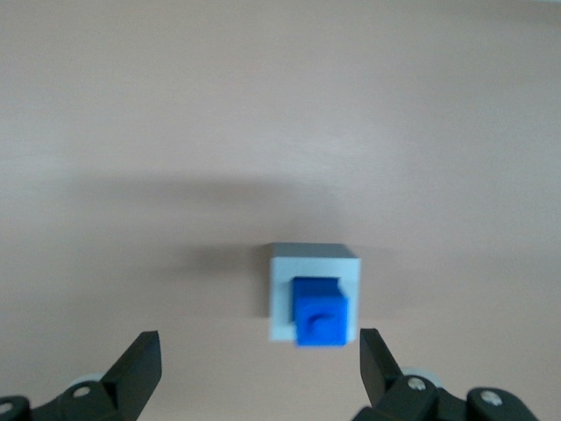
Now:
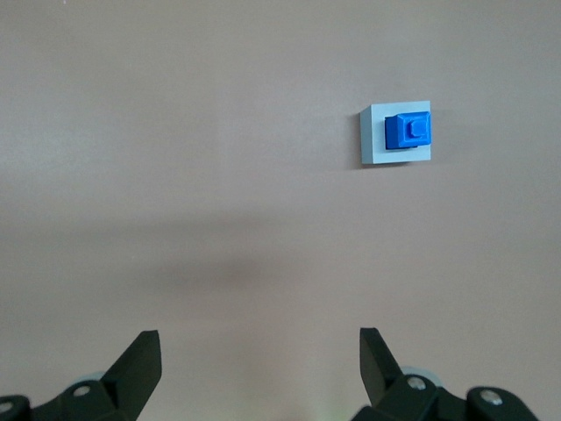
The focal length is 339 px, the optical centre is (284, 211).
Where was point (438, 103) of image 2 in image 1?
[376, 241]
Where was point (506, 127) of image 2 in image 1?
[466, 280]
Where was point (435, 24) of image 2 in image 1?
[381, 138]
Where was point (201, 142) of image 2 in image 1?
[45, 267]
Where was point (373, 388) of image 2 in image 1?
on the gripper
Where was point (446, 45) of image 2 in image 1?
[394, 166]
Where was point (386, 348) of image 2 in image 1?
on the gripper
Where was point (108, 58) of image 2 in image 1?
out of view
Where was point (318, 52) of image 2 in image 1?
[219, 159]
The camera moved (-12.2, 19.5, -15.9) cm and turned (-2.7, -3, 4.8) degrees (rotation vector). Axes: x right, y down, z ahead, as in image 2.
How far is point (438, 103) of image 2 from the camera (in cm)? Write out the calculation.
In image 1: (376, 241)
Lens distortion: small
With the camera's turn undone = (376, 241) rotated by (2.7, 3, -4.8) degrees = (397, 217)
Parallax in y = 217 − 103 = 114 px
Pixels from centre = 217 − 211 = 6 px
Depth = (focal length × move down − pixels from centre × move ahead) / parallax = (339 × 19.5 − 6 × (-15.9)) / 114 = (6610.5 − (-95.4)) / 114 = 6705.9 / 114 = 58.8 cm
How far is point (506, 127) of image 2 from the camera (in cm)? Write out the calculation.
In image 1: (466, 280)
Lens distortion: small
With the camera's turn undone = (466, 280) rotated by (2.7, 3, -4.8) degrees = (493, 249)
Parallax in y = 249 − 127 = 122 px
Pixels from centre = 249 − 211 = 38 px
Depth = (focal length × move down − pixels from centre × move ahead) / parallax = (339 × 19.5 − 38 × (-15.9)) / 122 = (6610.5 − (-604.2)) / 122 = 7214.7 / 122 = 59.1 cm
